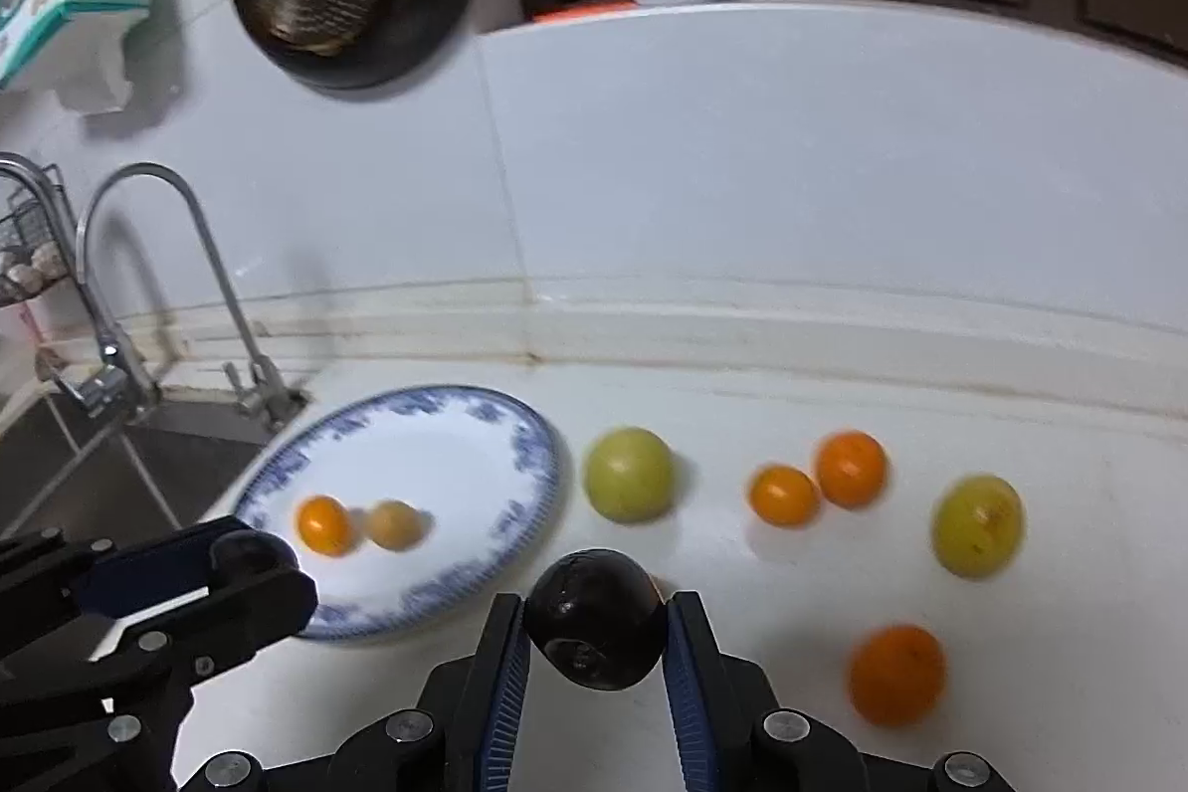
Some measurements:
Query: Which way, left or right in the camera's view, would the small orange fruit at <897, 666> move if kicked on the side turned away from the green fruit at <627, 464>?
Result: left
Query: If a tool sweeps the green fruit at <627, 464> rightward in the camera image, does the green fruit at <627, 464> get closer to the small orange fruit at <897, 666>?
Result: yes
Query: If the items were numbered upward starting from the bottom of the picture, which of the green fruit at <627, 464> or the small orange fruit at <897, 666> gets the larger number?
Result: the green fruit
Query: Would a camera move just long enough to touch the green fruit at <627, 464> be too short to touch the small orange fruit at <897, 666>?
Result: no
